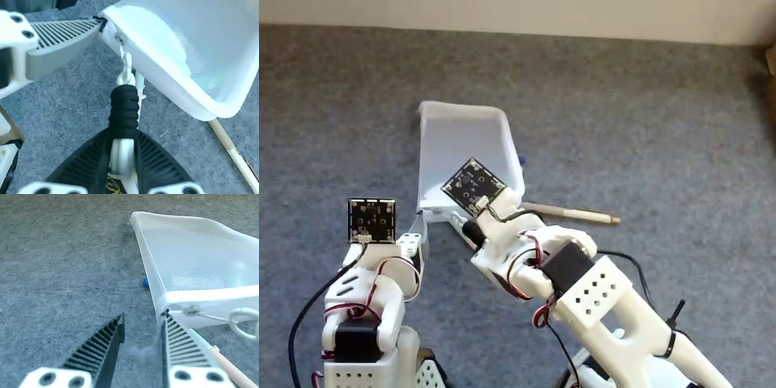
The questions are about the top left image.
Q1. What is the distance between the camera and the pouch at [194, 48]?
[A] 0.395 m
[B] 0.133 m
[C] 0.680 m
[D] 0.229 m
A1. [D]

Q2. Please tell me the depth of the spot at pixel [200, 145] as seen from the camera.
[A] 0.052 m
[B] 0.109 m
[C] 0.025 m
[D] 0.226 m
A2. [D]

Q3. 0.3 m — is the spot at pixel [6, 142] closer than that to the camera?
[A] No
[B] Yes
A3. [B]

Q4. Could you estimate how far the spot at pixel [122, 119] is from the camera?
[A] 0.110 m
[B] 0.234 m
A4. [A]

